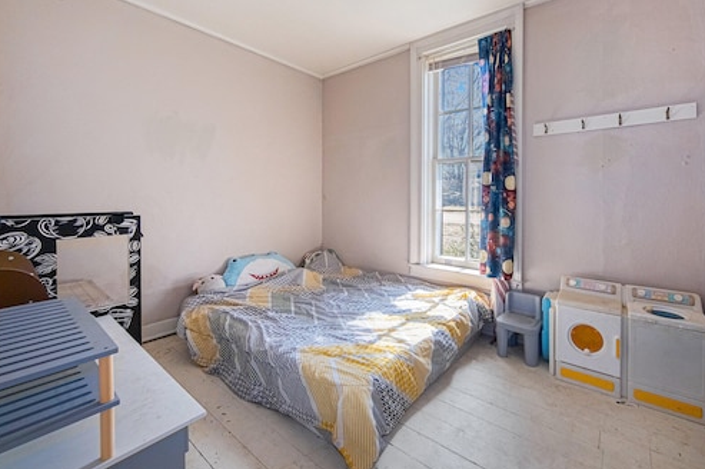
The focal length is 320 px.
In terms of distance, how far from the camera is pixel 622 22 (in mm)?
1954

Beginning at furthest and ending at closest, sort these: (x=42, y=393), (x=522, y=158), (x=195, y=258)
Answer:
1. (x=195, y=258)
2. (x=522, y=158)
3. (x=42, y=393)

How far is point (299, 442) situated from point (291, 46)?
11.0ft

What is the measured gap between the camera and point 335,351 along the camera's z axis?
1.95m

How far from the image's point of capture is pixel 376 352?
75.2 inches

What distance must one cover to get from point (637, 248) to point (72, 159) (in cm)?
402

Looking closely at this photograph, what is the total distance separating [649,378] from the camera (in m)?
1.79

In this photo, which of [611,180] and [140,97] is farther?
[140,97]

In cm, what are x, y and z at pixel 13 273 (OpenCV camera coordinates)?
(-147, 16, 159)

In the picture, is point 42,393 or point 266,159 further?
point 266,159

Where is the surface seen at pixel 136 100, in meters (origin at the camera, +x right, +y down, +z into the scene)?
(-1.70, -1.09, 2.69)

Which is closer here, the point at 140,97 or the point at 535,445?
the point at 535,445

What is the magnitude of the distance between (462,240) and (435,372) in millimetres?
1407

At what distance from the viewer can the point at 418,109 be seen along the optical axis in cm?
313

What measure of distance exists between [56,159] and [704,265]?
14.3 feet

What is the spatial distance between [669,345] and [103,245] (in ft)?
12.0

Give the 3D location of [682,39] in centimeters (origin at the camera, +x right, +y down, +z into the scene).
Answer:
(210, -124, 175)

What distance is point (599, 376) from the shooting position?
1.97 metres

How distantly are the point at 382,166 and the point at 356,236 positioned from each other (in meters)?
0.89

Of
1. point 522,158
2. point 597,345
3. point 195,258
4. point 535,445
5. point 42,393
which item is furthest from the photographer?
point 195,258

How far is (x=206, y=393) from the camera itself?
2.20 metres

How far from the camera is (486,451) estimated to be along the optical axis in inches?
63.3

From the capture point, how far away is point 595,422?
1.74 metres
